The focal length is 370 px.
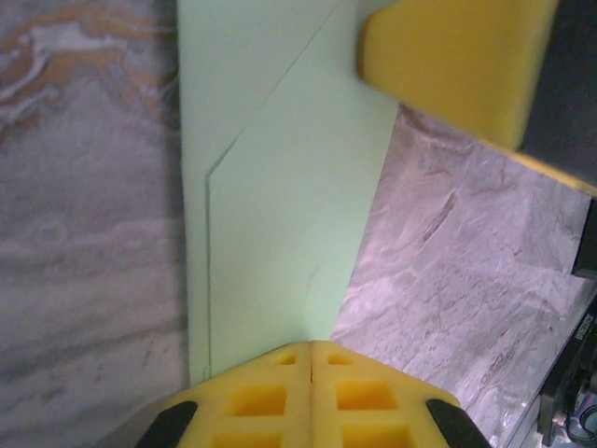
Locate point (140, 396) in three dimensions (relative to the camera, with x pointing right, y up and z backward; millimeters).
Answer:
(-30, -32, -67)

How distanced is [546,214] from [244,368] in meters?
0.210

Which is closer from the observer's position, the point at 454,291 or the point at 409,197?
the point at 409,197

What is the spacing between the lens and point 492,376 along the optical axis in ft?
0.667

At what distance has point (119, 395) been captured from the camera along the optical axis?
0.064 m

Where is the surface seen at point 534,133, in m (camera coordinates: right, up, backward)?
(0.041, 0.016, -0.064)

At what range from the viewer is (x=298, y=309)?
0.089m

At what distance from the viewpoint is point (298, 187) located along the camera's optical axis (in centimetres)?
8.1

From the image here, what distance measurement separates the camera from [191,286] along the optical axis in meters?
0.069

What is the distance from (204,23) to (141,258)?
4.1cm

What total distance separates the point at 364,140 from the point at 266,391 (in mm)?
63

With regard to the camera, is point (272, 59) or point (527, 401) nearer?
point (272, 59)

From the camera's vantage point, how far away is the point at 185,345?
0.071 meters

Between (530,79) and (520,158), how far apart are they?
0.048 ft

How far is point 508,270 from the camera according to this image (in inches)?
7.40

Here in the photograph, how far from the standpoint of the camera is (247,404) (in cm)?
7.2

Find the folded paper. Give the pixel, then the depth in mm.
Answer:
(280,187), 78 mm

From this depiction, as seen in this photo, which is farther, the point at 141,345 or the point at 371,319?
the point at 371,319
